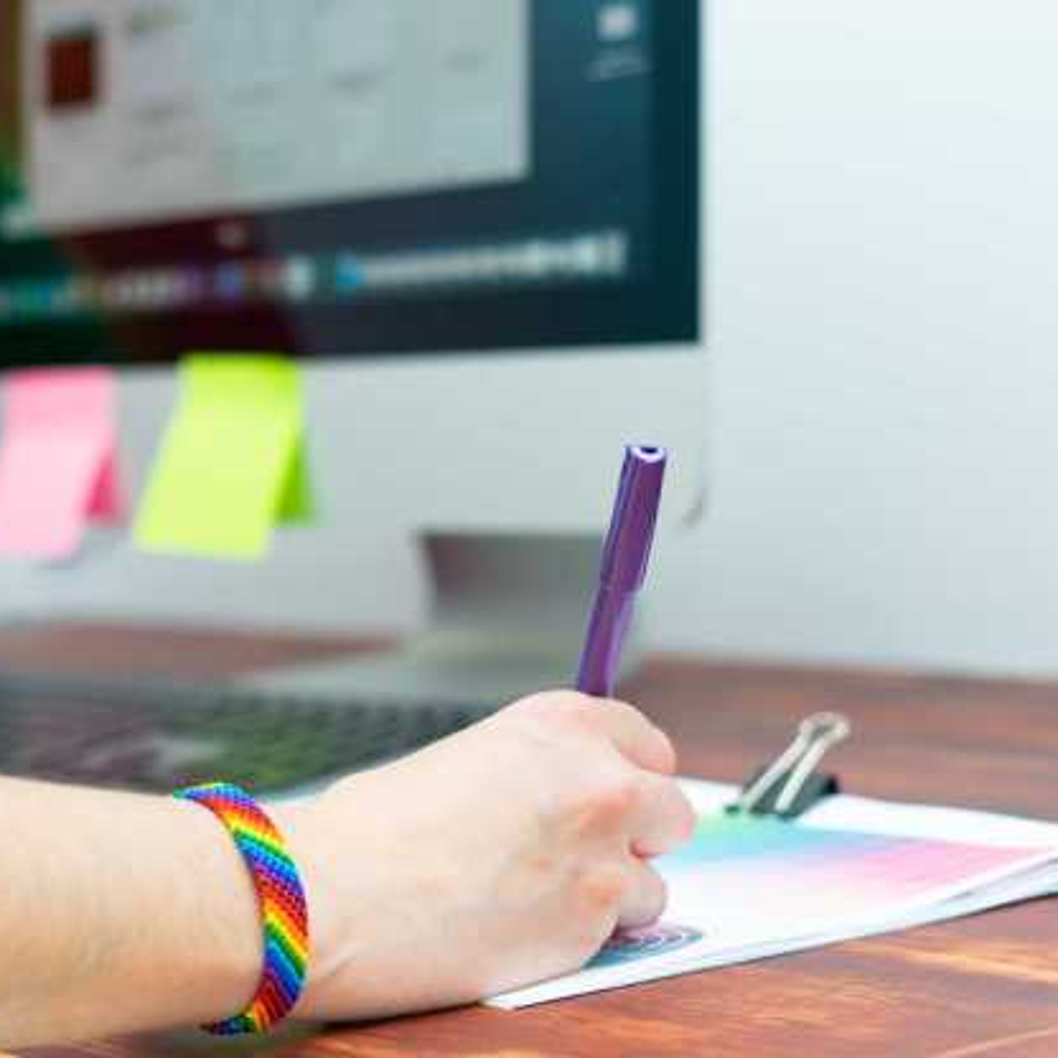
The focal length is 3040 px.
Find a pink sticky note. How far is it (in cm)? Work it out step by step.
Position in the image: (52, 464)
Edges: (24, 555), (77, 370)
Span in the image = √((77 - 24)² + (555 - 370)²) = 192 px
True span ≈ 7.7 cm
Depth = focal length × true span / span in the image = 3040 × 7.7 / 192 = 121.9 cm
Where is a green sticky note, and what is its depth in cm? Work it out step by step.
Position in the image: (227, 459)
Edges: (194, 553), (265, 357)
Span in the image = √((265 - 194)² + (553 - 357)²) = 208 px
True span ≈ 7.8 cm
Depth = focal length × true span / span in the image = 3040 × 7.8 / 208 = 114.0 cm
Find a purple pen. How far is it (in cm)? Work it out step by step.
Position in the image: (621, 568)
Edges: (591, 693), (649, 446)
Span in the image = √((649 - 591)² + (693 - 446)²) = 254 px
True span ≈ 6.6 cm
Depth = focal length × true span / span in the image = 3040 × 6.6 / 254 = 79.0 cm
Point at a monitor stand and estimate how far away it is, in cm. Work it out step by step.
Position in the image: (481, 624)
Edges: (253, 685), (593, 578)
Span in the image = √((593 - 253)² + (685 - 578)²) = 356 px
True span ≈ 13.8 cm
Depth = focal length × true span / span in the image = 3040 × 13.8 / 356 = 117.8 cm
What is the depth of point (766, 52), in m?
1.186
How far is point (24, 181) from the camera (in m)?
1.241
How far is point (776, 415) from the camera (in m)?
1.194
